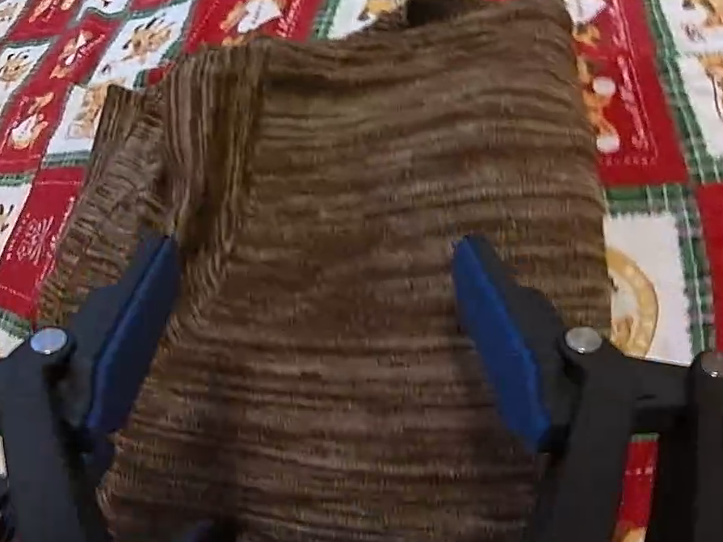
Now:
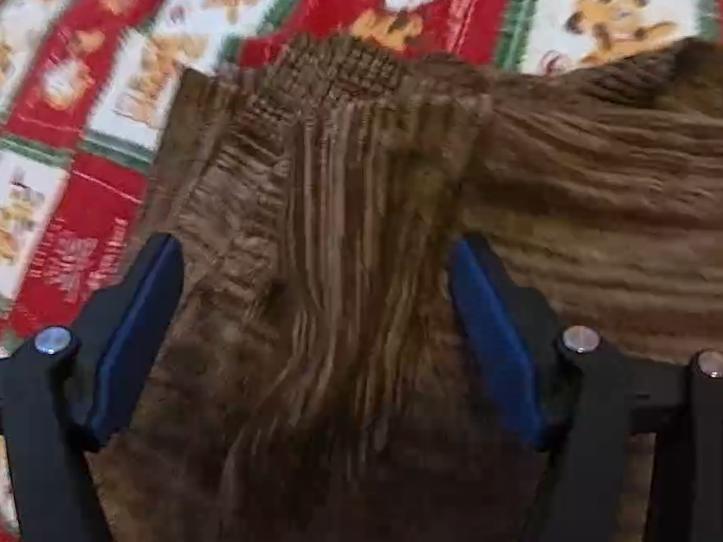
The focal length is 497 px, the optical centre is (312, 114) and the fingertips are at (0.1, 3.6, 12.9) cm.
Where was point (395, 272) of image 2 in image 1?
[228, 144]
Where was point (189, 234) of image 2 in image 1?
[115, 175]
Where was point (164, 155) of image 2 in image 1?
[98, 143]
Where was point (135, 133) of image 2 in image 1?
[79, 145]
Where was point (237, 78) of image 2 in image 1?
[145, 90]
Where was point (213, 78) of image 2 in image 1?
[129, 90]
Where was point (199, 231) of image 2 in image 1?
[121, 172]
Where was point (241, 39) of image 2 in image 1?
[147, 70]
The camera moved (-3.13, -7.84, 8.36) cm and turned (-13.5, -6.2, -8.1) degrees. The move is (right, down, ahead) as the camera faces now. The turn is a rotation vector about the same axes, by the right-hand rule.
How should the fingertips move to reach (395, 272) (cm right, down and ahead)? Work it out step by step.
In image 1: (228, 144)
Lens distortion: small
Corrected for the turn = (228, 144) rotated by (13.5, 6.2, 8.1) degrees = (287, 18)
Shift in y = 18 - 272 = -254 px
Pixels from centre = 18 - 114 = -96 px
Depth = (focal length * move down - pixels from centre * move ahead) / shift = (497 * (-7.84) - (-96) * 8.36) / (-254) = (-3896.48 - (-802.56)) / (-254) = -3093.92 / (-254) = 12.2 cm
Right of the camera = (x - centre x) * depth / focal length = (395 - 312) * 12.2 / 497 = 2.0 cm
Down from the camera = (y - centre y) * depth / focal length = (272 - 114) * 12.2 / 497 = 3.9 cm
Offset = (right, down, depth) - fingertips = (2.0, 3.9, 12.2) - (0.1, 3.6, 12.9) = (1.9, 0.3, -0.7) cm
Between the fingers? maybe
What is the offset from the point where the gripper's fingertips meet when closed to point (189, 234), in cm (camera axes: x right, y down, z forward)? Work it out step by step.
In image 1: (115, 175)
Lens distortion: small
Corrected for the turn = (115, 175) rotated by (13.5, 6.2, 8.1) degrees = (176, 34)
Shift in y = 34 - 234 = -200 px
Pixels from centre = 34 - 114 = -80 px
Depth = (focal length * move down - pixels from centre * move ahead) / shift = (497 * (-7.84) - (-80) * 8.36) / (-200) = (-3896.48 - (-668.8)) / (-200) = -3227.68 / (-200) = 16.1 cm
Right of the camera ≈ -4.2 cm
Down from the camera ≈ 4.1 cm
Offset = (right, down, depth) - fingertips = (-4.2, 4.1, 16.1) - (0.1, 3.6, 12.9) = (-4.3, 0.5, 3.2) cm
Between the fingers? no
